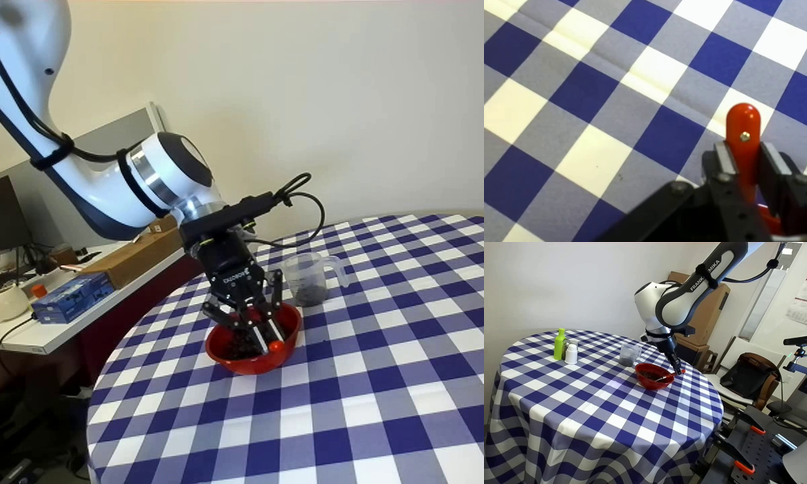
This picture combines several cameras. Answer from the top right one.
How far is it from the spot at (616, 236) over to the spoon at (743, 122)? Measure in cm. ~8.8 centimetres
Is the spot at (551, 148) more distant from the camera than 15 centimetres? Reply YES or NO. YES
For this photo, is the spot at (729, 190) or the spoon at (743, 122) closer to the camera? The spot at (729, 190), I think.
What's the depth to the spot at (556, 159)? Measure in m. Roughly 0.252 metres.
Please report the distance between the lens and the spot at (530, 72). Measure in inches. The depth is 11.3 inches.
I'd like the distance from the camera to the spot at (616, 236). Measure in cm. About 9.6 centimetres.
